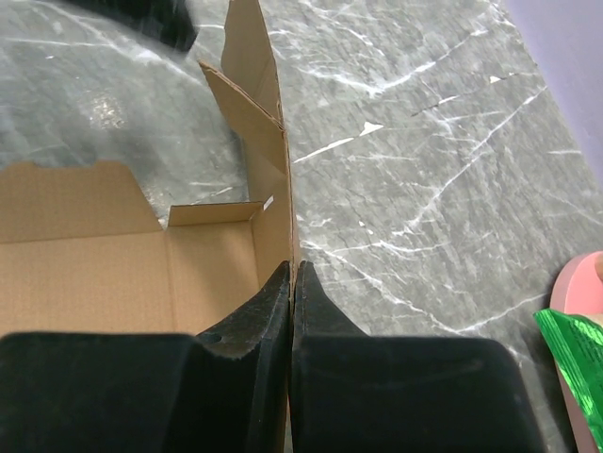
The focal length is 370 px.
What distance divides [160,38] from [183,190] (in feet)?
0.445

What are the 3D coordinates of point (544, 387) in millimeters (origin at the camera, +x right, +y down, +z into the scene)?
(225, 155, 350)

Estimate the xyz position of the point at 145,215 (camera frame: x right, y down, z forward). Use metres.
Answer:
(-0.106, -0.006, 0.241)

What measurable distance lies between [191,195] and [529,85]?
42.2 centimetres

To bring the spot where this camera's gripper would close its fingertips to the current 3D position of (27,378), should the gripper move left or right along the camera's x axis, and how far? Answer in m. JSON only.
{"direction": "left", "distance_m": 0.019}

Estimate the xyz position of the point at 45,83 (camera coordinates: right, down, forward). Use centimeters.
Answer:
(-16.9, -9.1, 23.6)

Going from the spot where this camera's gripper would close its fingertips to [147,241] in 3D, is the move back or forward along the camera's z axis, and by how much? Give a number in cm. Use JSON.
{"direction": "forward", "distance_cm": 8.9}

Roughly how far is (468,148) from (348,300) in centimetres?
21.2

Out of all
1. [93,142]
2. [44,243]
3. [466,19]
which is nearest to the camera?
[44,243]

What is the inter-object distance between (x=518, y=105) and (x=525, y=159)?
67 mm

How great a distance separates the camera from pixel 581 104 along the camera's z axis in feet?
1.495

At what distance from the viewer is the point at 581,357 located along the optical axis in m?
0.298

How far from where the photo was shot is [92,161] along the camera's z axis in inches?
9.34

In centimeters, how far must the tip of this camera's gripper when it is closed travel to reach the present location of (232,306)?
11.7

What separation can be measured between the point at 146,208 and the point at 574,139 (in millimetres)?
498

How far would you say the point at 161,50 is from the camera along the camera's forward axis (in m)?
0.271

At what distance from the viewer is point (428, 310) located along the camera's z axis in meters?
0.316

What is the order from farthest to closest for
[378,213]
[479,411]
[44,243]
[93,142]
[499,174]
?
1. [499,174]
2. [378,213]
3. [93,142]
4. [44,243]
5. [479,411]

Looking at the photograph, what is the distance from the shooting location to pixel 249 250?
26.0 centimetres

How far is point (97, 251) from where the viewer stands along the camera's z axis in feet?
0.739

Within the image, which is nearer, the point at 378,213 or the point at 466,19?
the point at 378,213

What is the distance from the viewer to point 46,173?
221 millimetres

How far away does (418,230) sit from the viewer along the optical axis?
12.99 inches

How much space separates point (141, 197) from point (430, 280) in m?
0.240

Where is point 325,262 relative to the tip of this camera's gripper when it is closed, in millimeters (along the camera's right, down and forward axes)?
(18, 11, 138)

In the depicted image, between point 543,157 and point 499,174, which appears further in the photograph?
point 543,157

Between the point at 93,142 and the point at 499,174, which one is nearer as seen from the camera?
the point at 93,142
